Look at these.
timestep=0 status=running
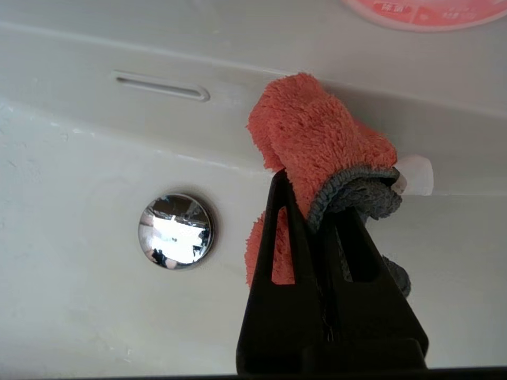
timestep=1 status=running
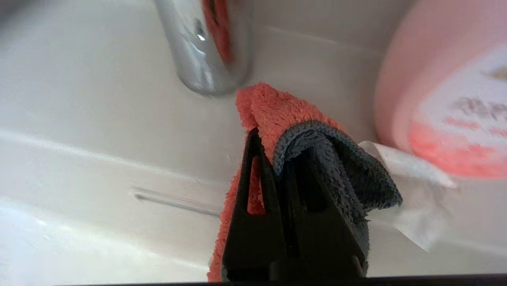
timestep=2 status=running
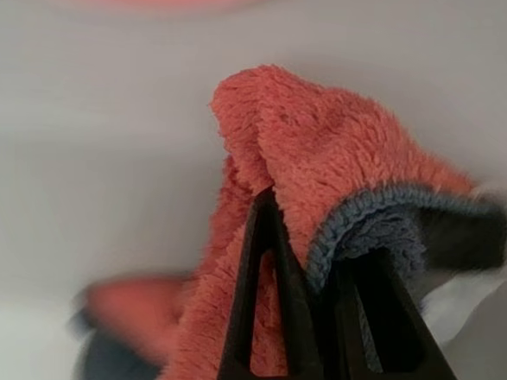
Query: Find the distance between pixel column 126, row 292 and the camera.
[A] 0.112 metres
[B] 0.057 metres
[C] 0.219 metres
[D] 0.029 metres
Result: C
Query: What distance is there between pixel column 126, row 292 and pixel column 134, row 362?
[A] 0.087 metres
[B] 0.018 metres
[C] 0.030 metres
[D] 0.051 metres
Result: C
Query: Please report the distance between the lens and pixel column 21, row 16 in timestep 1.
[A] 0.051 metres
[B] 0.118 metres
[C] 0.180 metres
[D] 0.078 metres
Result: C
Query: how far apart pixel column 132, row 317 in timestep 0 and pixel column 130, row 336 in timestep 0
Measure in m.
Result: 0.018 metres
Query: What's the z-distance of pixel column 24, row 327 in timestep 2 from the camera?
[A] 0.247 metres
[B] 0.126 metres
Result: A
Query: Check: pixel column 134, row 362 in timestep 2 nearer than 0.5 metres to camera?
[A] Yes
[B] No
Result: A
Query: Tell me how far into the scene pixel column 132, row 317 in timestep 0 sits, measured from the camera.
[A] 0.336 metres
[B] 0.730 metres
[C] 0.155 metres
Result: A
